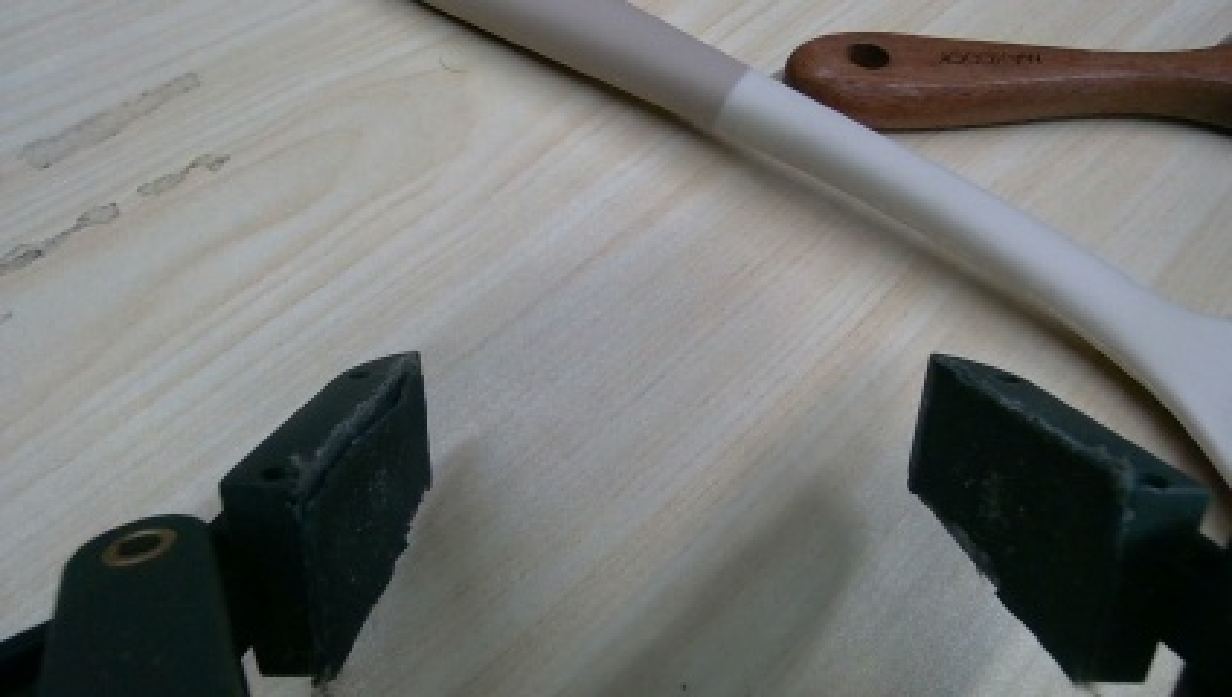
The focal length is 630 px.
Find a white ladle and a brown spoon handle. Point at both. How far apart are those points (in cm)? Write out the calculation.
White ladle: pixel (614, 42), depth ≈ 13.9 cm
Brown spoon handle: pixel (905, 79), depth ≈ 14.1 cm
Offset in the image plane ≈ 6.6 cm
Depth offset = 14.1 − 13.9 = 0.2 cm
Total distance = √(offset in the image plane² + depth offset²) = √(6.6² + 0.2²) = 6.6 cm
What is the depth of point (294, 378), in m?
0.115
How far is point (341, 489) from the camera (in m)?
0.067
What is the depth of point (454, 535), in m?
0.105
